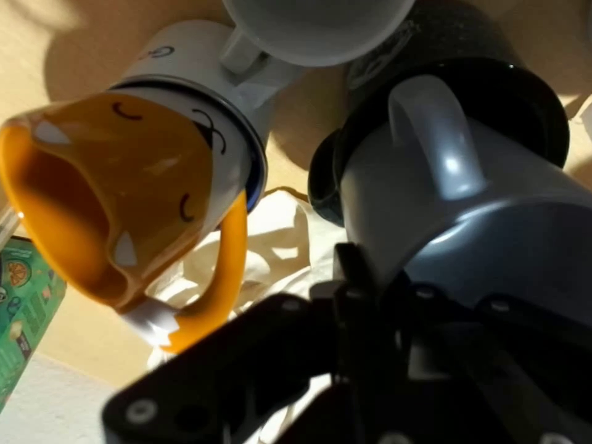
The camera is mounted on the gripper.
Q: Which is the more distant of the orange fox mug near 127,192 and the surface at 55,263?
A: surface at 55,263
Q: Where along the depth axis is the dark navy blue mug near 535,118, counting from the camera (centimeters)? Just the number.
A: 19.6
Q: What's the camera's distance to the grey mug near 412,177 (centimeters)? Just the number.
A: 14.9
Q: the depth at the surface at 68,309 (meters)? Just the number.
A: 0.480
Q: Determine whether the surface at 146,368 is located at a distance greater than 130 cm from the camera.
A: no
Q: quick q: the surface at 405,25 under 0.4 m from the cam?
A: yes
